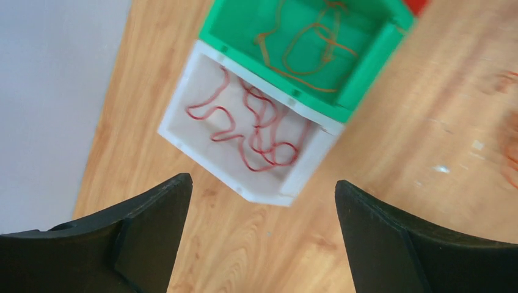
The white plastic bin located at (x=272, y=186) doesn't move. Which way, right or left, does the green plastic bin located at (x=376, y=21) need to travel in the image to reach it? left
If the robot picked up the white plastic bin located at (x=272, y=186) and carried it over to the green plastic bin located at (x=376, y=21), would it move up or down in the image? up
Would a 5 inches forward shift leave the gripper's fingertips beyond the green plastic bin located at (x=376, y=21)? no
